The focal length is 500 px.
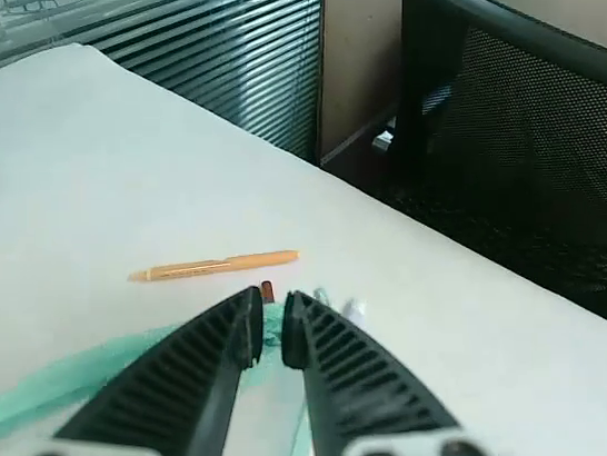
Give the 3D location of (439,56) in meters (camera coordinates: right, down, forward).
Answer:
(0.156, -0.196, 0.577)

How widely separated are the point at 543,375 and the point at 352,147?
1067mm

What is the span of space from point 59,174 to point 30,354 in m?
0.20

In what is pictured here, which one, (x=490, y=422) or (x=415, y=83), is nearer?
(x=490, y=422)

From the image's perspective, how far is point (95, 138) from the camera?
54.1 cm

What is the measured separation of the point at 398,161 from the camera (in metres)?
0.74

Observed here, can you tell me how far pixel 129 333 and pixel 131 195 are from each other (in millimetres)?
157

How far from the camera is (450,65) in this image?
574 mm

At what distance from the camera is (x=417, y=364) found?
1.256 ft

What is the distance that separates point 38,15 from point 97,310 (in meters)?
0.52

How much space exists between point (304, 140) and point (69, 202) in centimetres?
96.9

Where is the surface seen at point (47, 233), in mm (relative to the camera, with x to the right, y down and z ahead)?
(-226, 4, 440)

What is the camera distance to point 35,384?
0.34 m

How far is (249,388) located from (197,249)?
0.462 feet

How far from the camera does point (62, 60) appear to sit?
0.65m

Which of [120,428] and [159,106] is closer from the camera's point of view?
[120,428]

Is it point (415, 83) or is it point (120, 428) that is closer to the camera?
point (120, 428)

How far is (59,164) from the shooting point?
0.51 metres

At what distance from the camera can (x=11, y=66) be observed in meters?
0.62

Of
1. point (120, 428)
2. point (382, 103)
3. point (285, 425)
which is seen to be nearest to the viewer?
point (120, 428)

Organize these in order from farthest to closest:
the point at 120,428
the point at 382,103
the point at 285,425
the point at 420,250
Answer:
the point at 382,103 > the point at 420,250 > the point at 285,425 > the point at 120,428

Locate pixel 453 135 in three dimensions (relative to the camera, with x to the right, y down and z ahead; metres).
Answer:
(0.188, -0.117, 0.635)

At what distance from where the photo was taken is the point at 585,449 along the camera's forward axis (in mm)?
350
